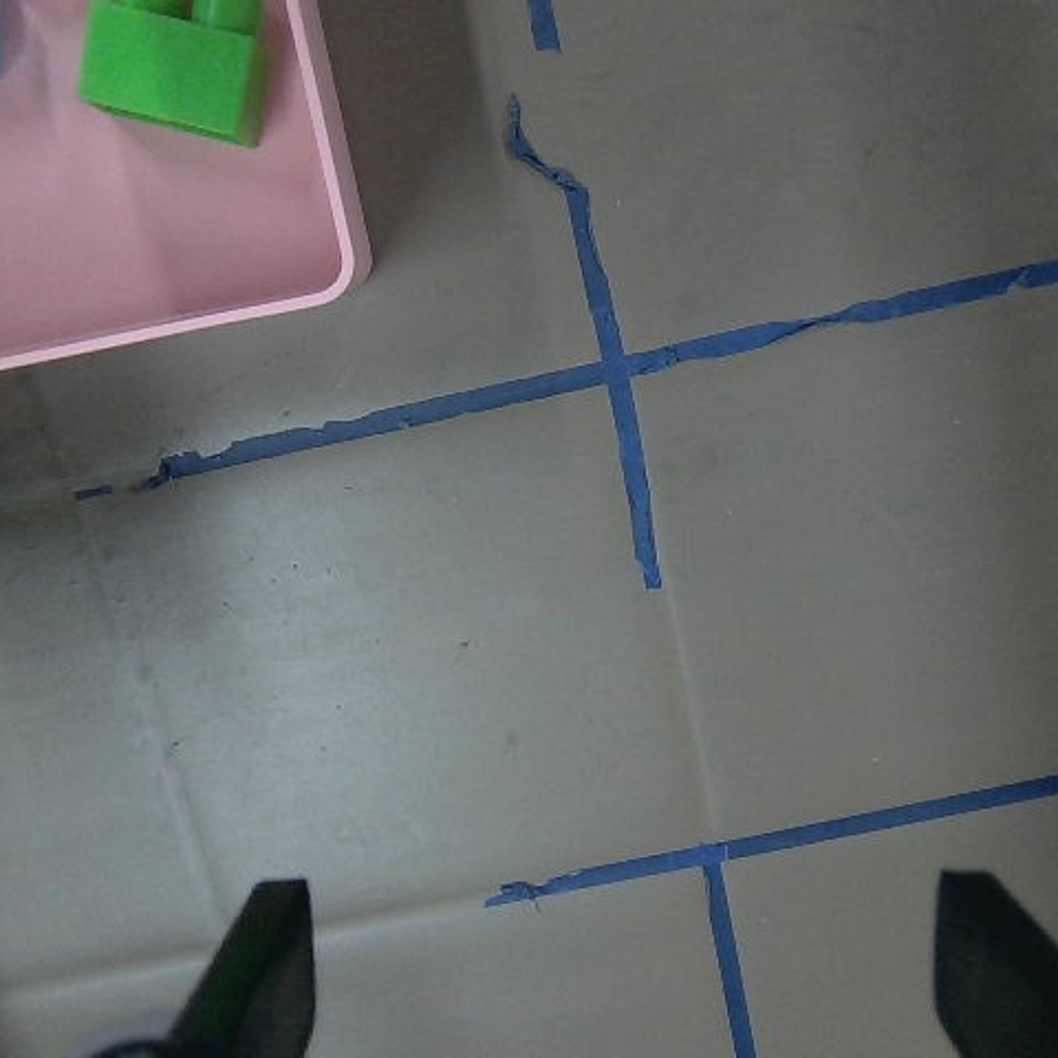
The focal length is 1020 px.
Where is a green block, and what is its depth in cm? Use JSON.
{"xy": [175, 69], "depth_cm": 38.8}
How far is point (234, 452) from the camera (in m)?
0.45
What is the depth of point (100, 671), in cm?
47.5
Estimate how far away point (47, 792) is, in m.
0.49
